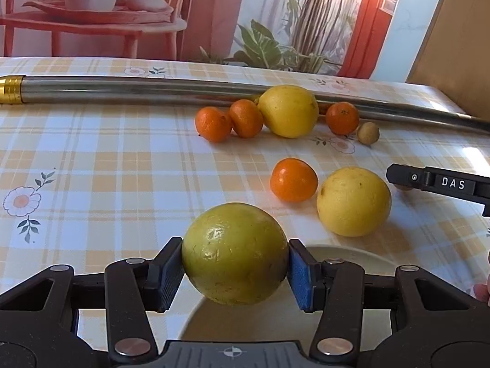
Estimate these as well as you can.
If you measured both the lemon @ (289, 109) and the yellow-green fruit @ (235, 246), which would turn out narrower?
the yellow-green fruit
For moving the lemon to the yellow-green fruit @ (235, 246), state the direction in the image: up or down.
down
Tell me whether the plate @ (276, 319) has to head closer to the camera or farther from the camera to reach the yellow-green fruit @ (235, 246).
closer
In this photo, which way must the plate @ (276, 319) travel vertically to reach the lemon: up or down?
up
quick depth q: does the yellow-green fruit @ (235, 246) need to go farther from the cam or closer to the cam to get to the lemon?
farther
